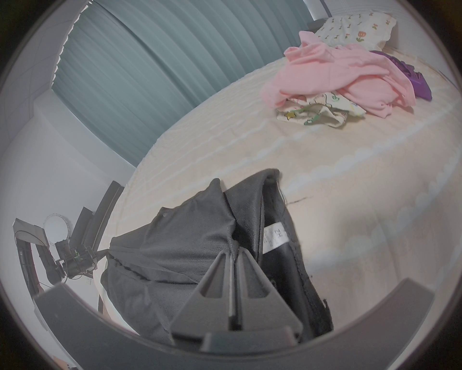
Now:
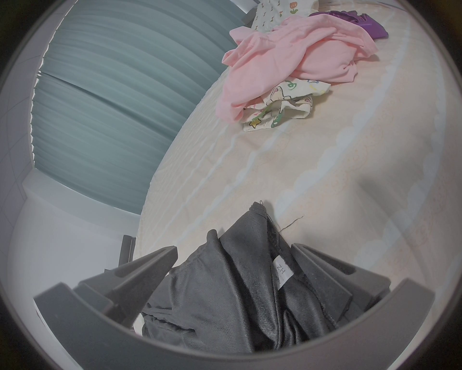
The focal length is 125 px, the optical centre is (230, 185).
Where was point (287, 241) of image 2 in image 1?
[291, 213]
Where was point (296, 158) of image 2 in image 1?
[318, 153]
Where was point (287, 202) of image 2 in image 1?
[300, 183]
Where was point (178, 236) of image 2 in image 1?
[176, 191]
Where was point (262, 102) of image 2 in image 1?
[305, 100]
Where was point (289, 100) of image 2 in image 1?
[329, 107]
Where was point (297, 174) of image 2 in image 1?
[315, 165]
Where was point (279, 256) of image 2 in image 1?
[279, 223]
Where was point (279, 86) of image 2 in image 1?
[325, 94]
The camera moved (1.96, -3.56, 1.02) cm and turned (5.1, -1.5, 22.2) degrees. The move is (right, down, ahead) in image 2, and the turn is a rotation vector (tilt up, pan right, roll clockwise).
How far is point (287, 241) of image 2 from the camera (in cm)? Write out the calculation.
Same point in image 1: (291, 213)
Lens distortion: too large to triangulate
Estimated depth ~ 9.7 cm
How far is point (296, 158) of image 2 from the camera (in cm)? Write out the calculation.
Same point in image 1: (318, 153)
Lens distortion: too large to triangulate
Estimated depth ~ 11.9 cm
